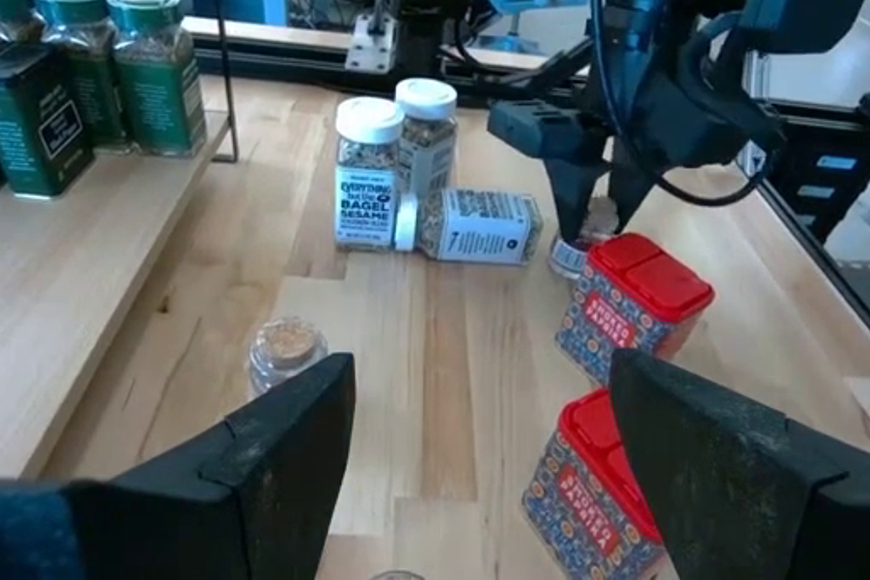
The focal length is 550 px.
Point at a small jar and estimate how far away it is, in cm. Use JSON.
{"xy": [289, 347], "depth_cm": 27.4}
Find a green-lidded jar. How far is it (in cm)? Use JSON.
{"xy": [153, 46], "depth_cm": 36.0}
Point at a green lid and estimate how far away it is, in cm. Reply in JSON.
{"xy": [145, 7], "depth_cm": 34.5}
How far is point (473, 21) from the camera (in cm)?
60.7
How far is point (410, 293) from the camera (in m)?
0.397
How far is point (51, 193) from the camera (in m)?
0.356
